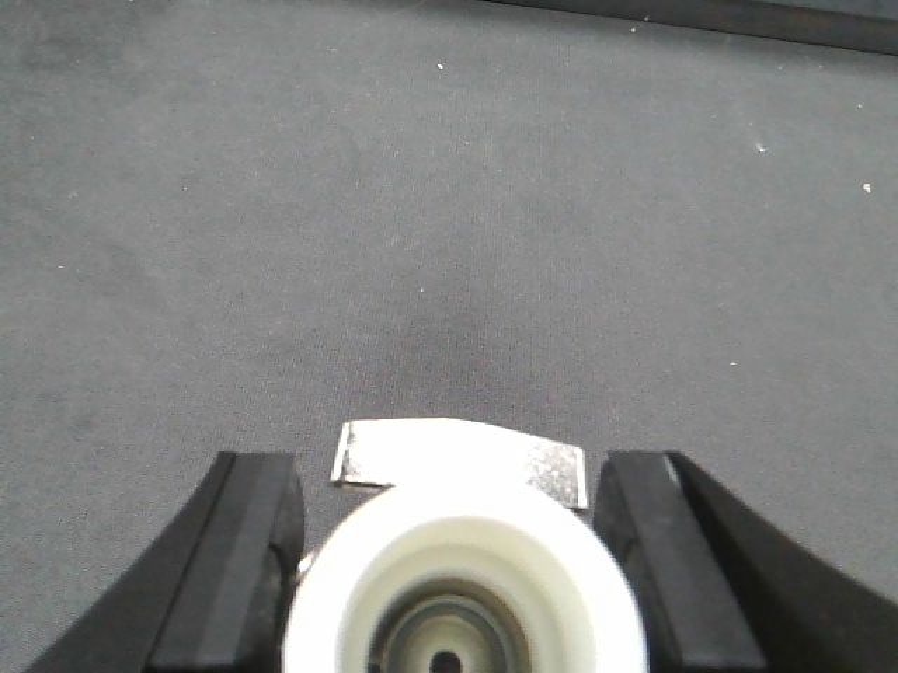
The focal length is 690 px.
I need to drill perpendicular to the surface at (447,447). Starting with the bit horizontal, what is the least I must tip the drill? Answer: Approx. 64 deg
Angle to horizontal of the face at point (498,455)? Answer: Approx. 15 deg
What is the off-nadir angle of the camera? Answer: Approx. 33 deg
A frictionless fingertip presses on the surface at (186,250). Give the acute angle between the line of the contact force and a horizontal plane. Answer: Approx. 90 deg
